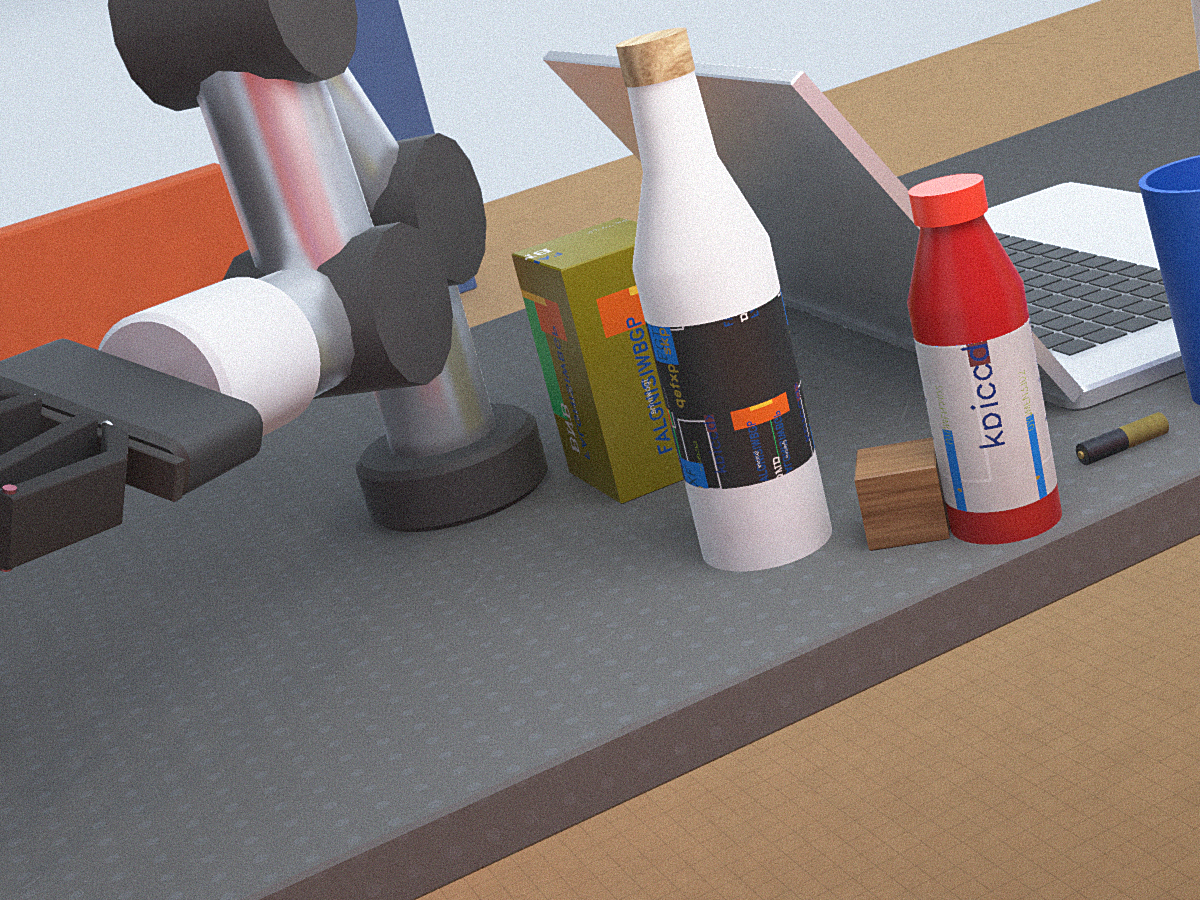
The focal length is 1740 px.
Prompt: the depth at pixel (1119,849)? In cm, please. Answer in JSON.
Response: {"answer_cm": 162.9}

Prompt: What depth would a depth sensor at the camera report for the battery at (1122,438)? In cm, please. Answer in JSON.
Response: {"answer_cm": 78.4}

Prompt: Which is the more faraway one, the box at (599,360) or pixel (738,841)? Answer in JSON.
Response: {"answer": "pixel (738,841)"}

Prompt: Depth to the block at (901,494), please. In cm, please. Answer in JSON.
Response: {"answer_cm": 74.2}

